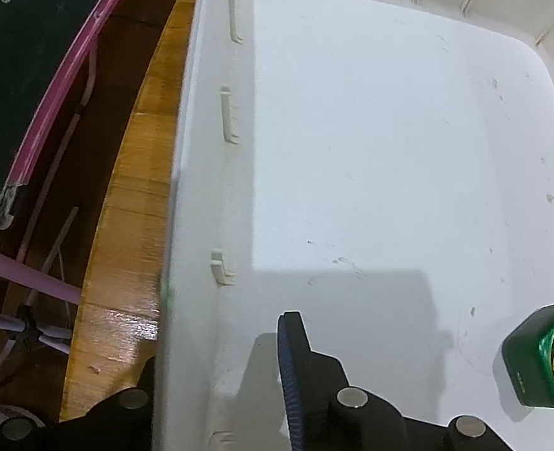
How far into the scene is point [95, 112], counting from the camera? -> approx. 0.864 meters
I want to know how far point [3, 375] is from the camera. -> approx. 0.657 meters
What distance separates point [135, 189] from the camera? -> approx. 0.153 meters
